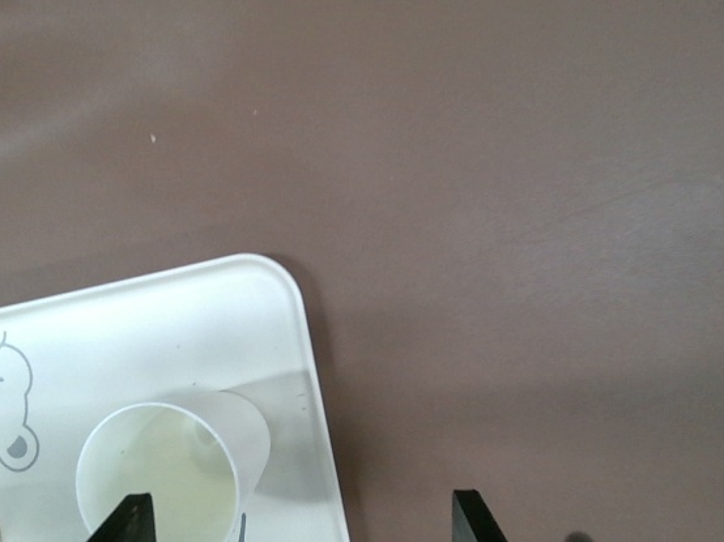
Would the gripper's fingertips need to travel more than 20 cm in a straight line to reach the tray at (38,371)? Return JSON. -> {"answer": true}
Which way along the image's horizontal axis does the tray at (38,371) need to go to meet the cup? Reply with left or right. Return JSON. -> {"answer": "right"}
